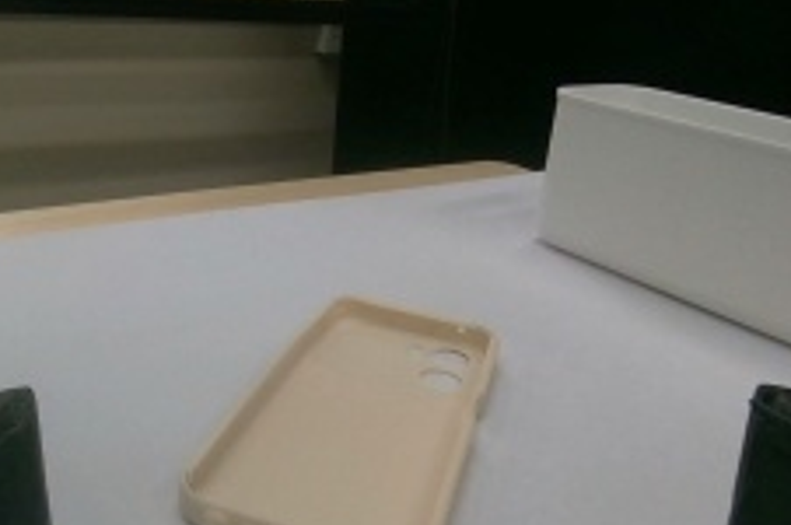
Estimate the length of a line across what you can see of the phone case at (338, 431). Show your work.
Physical size ≈ 8.4 cm
Edge pixels: (242, 403), (464, 468)
Size in the image = √((464 - 242)² + (468 - 403)²) = 231 px
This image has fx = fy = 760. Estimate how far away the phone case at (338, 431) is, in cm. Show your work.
Distance = focal length · physical size / size in the image = 760 · 8.4 / 231 = 27.6 cm
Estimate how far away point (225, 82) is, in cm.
169.2
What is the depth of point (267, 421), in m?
0.285
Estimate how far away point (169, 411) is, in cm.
28.5
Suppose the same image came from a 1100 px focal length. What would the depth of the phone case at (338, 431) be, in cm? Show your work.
Distance = focal length · physical size / size in the image = 1100 · 8.4 / 231 = 40.0 cm
